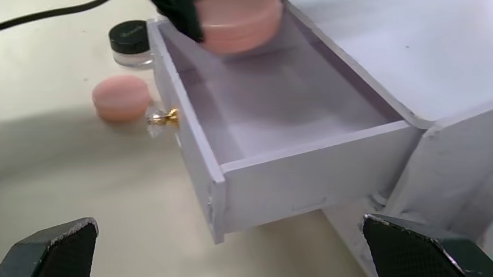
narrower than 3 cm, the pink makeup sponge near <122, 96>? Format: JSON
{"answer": false}
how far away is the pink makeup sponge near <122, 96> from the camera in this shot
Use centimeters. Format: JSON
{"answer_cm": 36.0}
